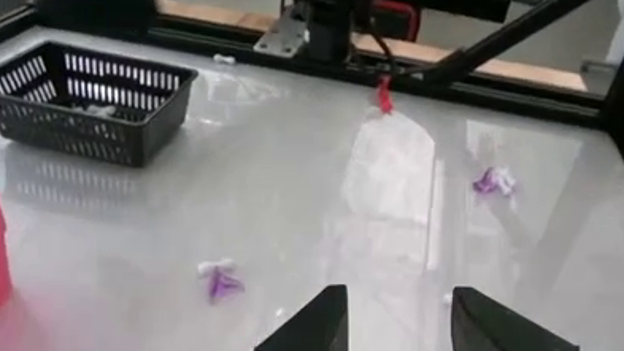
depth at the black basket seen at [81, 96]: 532mm
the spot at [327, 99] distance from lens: 590mm
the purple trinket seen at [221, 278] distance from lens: 357mm
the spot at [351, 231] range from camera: 409mm
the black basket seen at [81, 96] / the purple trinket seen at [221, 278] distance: 280mm
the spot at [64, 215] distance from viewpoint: 401mm
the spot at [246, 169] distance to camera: 469mm
